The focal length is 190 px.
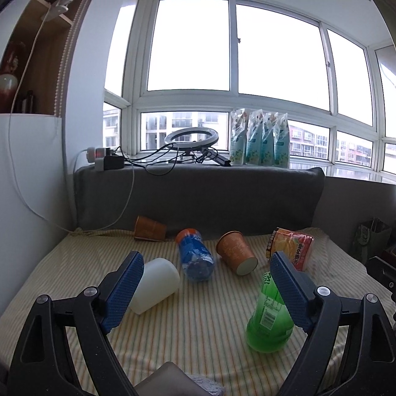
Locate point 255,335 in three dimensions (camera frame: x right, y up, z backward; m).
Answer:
(0.072, -0.177, -0.186)

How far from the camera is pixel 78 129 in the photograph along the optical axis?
0.568 metres

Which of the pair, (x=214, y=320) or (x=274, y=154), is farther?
(x=274, y=154)

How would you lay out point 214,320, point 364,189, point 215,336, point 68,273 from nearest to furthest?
1. point 215,336
2. point 214,320
3. point 68,273
4. point 364,189

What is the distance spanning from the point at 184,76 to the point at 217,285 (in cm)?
130.0

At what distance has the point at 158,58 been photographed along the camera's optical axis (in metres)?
1.066

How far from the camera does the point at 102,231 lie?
537 mm

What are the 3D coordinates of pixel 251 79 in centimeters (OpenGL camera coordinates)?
(37.9, 87.0, -113.7)

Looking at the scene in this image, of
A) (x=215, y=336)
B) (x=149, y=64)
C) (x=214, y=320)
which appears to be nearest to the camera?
(x=215, y=336)

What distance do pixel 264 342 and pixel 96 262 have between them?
0.398m

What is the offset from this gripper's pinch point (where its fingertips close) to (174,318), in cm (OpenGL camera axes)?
(-4.7, -15.9, -13.1)

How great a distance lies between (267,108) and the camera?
46.30 inches

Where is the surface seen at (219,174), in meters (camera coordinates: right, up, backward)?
(0.060, 0.067, -0.520)

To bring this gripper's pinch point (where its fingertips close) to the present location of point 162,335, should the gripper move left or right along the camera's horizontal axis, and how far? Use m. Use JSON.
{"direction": "left", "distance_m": 0.064}

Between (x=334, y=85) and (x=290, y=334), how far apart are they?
5.907ft

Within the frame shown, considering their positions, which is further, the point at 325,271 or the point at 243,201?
the point at 243,201

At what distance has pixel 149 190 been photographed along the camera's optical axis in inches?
20.58

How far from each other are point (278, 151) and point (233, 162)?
19.5 centimetres

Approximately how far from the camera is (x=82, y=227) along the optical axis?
553 mm

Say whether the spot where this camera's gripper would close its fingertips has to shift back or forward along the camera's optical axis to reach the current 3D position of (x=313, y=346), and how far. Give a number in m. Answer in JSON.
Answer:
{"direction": "back", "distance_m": 0.091}

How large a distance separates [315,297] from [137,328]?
0.910 ft

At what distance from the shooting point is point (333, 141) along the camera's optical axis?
1.205m

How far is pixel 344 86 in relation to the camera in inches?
42.10

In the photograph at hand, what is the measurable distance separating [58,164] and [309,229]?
0.853 metres

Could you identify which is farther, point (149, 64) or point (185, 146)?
point (149, 64)

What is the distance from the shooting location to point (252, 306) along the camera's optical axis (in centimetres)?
28.4

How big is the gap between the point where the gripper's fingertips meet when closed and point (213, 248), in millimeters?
370
